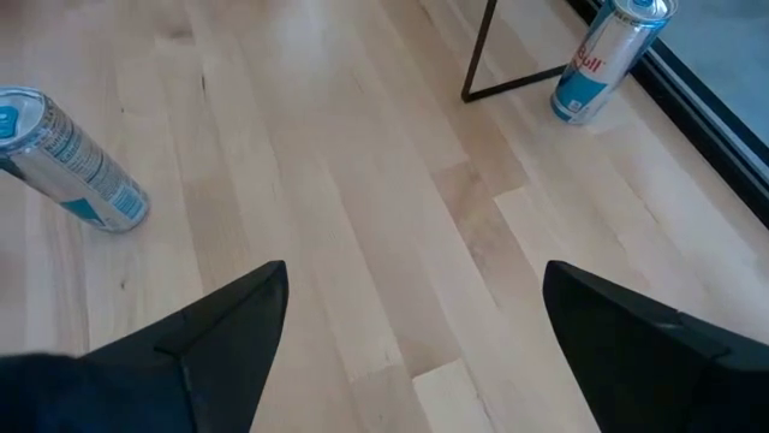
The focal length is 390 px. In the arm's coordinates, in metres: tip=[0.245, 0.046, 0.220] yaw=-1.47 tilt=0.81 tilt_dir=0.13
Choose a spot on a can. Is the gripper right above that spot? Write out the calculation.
Can: pixel (52, 155)
Going straight down, the gripper lands at: (403, 363)
Offset right in the image ≈ -0.239 m
Offset up in the image ≈ 0.121 m
Image right, in the arm's axes = (cos(yaw), sin(yaw)) = (cos(-1.47), sin(-1.47)) = (0.101, -0.995)
Image up, in the arm's axes = (-sin(yaw), cos(yaw)) = (0.995, 0.101)
Move = offset right × image right + offset up × image up = -0.239 × (0.101, -0.995) + 0.121 × (0.995, 0.101) = (0.096, 0.250) m
Goal = tip + move = (0.245, 0.046) + (0.096, 0.250) = (0.341, 0.296) m
Length of the move = √(0.096² + 0.250²) = 0.268 m
Lined up (within 0.02 m)? 0.268 ≥ 0.02, so no
